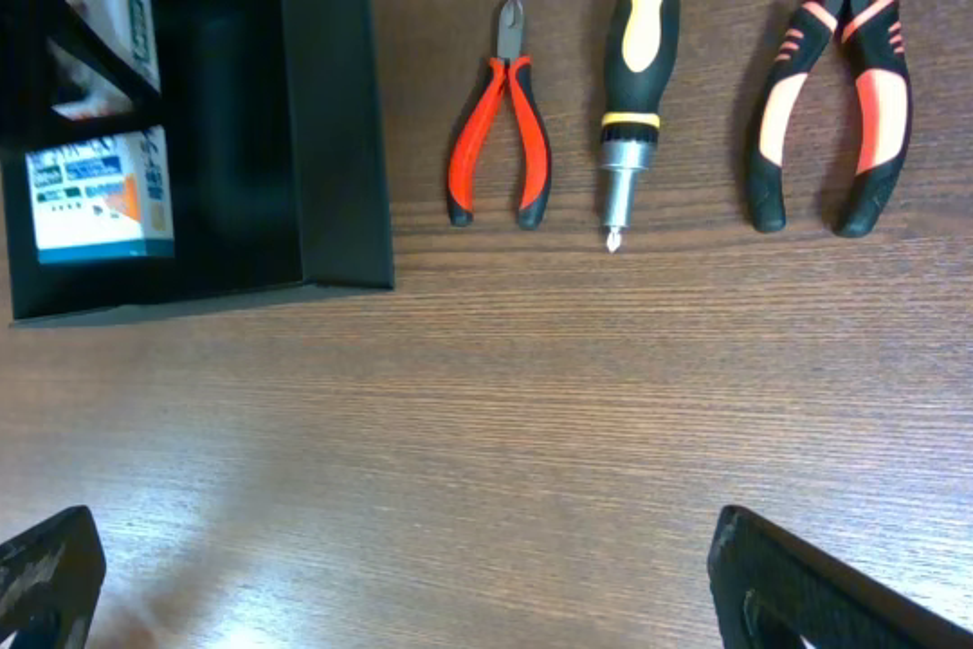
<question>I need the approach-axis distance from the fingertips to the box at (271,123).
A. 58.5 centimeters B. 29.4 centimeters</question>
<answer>B</answer>
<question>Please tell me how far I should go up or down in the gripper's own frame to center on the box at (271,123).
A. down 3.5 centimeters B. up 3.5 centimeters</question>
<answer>B</answer>
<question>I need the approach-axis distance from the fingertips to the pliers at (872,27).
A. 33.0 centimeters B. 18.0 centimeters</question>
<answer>B</answer>
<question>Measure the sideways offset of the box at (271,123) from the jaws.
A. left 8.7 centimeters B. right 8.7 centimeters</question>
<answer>A</answer>
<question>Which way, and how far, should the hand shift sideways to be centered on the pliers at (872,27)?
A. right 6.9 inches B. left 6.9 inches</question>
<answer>A</answer>
